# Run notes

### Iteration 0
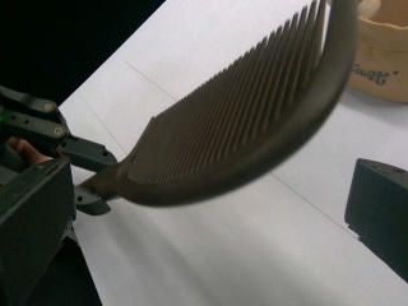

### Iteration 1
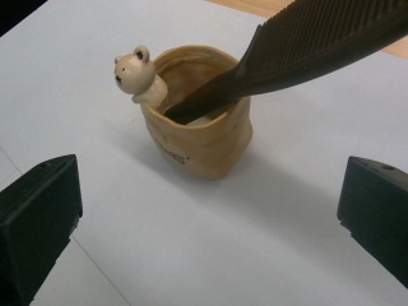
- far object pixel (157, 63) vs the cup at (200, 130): pixel (157, 63)
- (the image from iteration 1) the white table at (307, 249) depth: 193 millimetres
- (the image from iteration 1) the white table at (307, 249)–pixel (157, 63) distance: 166 millimetres
